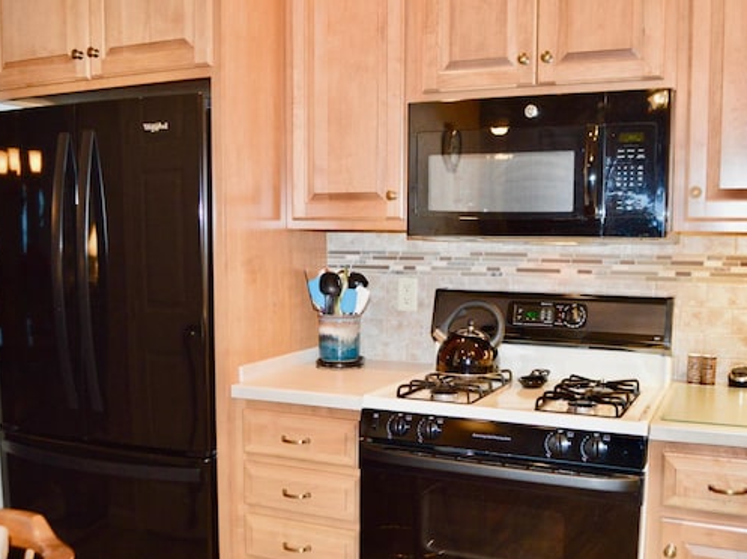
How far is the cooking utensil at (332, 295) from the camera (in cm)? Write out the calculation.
Endpoints: (331, 270), (327, 314)
True size ≈ 14.1 cm
Size in the image = √((331 - 327)² + (314 - 270)²) = 44 px
Focal length ≈ 810 px
Depth = focal length · true size / size in the image = 810 · 14.1 / 44 = 259.6 cm
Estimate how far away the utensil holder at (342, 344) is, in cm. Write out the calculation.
Endpoints: (340, 315), (340, 368)
True size ≈ 17.1 cm
Size in the image = 368 - 315 = 53 px
Depth = focal length · true size / size in the image = 810 · 17.1 / 53 = 261.3 cm
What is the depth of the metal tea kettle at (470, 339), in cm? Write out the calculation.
Endpoints: (469, 301), (469, 375)
True size ≈ 22.2 cm
Size in the image = 375 - 301 = 74 px
Depth = focal length · true size / size in the image = 810 · 22.2 / 74 = 243.0 cm
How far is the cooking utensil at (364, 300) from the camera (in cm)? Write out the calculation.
Endpoints: (361, 286), (359, 315)
True size ≈ 9.6 cm
Size in the image = √((361 - 359)² + (315 - 286)²) = 29 px
Depth = focal length · true size / size in the image = 810 · 9.6 / 29 = 268.1 cm
